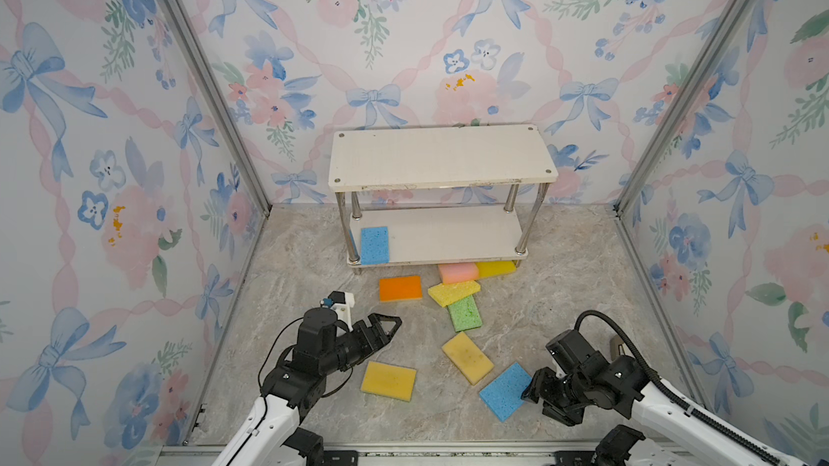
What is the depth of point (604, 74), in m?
0.933
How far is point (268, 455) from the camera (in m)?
0.513
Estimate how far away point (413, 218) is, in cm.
111.4
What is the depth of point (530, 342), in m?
0.937
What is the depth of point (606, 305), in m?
1.005
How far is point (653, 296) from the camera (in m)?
1.063
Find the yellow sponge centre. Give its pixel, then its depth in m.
(466, 356), 0.893 m
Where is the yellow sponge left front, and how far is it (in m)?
(397, 382), 0.856 m
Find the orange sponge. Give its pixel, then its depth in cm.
(395, 288), 102.9 cm
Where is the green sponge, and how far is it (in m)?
(464, 314), 0.967 m
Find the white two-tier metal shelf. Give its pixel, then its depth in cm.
(371, 157), 85.1 cm
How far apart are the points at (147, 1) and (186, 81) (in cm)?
16.7
